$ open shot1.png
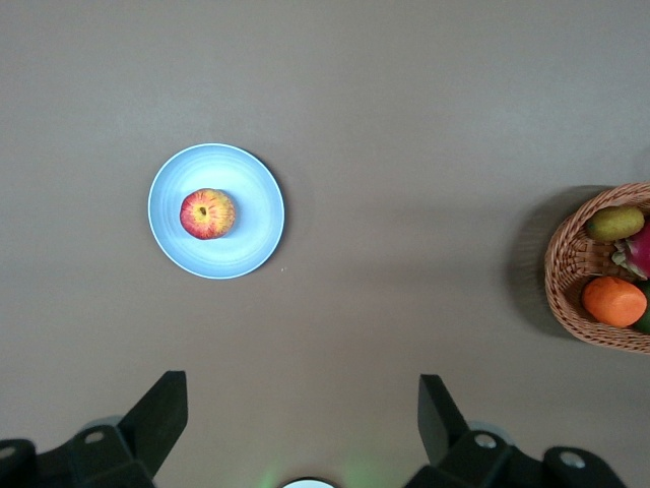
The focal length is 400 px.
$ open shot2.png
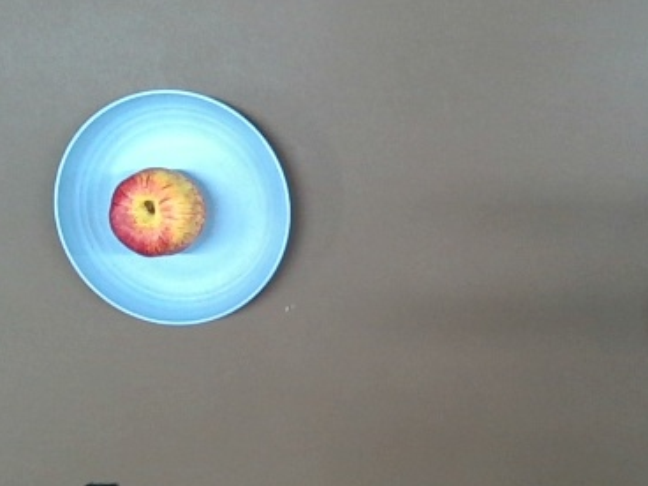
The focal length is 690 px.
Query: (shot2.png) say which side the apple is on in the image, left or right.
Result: left
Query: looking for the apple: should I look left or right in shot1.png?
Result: left
